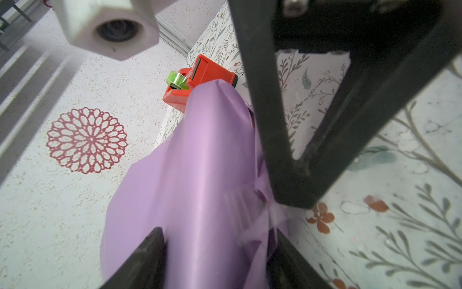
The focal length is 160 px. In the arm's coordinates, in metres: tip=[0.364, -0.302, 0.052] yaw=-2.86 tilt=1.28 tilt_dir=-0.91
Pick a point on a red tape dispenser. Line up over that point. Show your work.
Red tape dispenser: at (200, 75)
Where the gripper would land: (269, 241)
Offset right in the picture: about -0.031 m
Offset up in the picture: about 0.183 m
Picture right, in the arm's axes = (cos(yaw), sin(yaw)) = (cos(-2.86), sin(-2.86)) = (-0.961, -0.278)
Picture up, in the arm's axes = (-sin(yaw), cos(yaw)) = (0.278, -0.961)
Move = offset right * picture right + offset up * picture up = -0.031 * (-0.961, -0.278) + 0.183 * (0.278, -0.961) = (0.081, -0.167) m
Target = tip + move = (0.364, -0.302) + (0.081, -0.167) = (0.445, -0.469) m
Length of the move = sqrt(0.081^2 + (-0.167)^2) = 0.186 m
Lined up before the move (within 0.02 m)? 0.186 >= 0.02, so no
